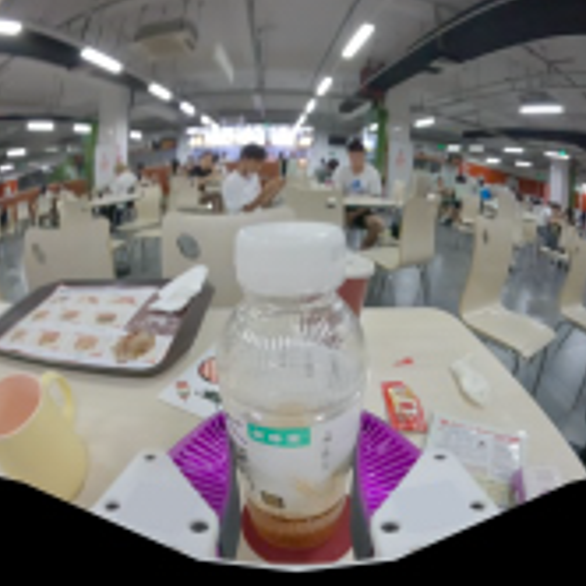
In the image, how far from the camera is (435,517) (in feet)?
0.20

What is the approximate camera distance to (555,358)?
1.57 metres

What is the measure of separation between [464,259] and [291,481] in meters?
4.37

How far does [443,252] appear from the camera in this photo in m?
4.01

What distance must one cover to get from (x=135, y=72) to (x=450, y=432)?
20.819 feet

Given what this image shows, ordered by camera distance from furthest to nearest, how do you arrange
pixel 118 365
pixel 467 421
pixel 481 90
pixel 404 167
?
pixel 404 167
pixel 481 90
pixel 118 365
pixel 467 421

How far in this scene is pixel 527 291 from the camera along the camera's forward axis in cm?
281.5

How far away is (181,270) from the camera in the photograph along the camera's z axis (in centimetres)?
72.6

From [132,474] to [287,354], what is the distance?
0.07 metres

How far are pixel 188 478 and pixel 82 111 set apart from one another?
27.961ft

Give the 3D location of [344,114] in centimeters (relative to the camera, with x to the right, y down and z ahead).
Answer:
(133.2, -468.6, 707.7)

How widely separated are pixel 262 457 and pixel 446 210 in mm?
6279

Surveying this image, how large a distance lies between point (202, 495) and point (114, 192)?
5357mm

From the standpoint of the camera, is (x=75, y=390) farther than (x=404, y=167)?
No

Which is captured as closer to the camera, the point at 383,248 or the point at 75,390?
the point at 75,390

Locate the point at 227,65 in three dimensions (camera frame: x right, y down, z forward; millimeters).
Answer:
(-908, -3120, 3303)

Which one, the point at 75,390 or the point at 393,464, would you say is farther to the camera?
the point at 75,390

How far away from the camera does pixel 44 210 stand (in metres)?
4.59

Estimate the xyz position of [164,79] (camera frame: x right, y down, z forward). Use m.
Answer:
(-2.828, -4.645, 5.057)

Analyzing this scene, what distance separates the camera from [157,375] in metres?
0.34

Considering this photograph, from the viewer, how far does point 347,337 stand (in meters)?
0.10

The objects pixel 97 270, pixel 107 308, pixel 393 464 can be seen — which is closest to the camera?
pixel 393 464

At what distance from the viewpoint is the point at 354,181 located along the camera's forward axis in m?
2.88
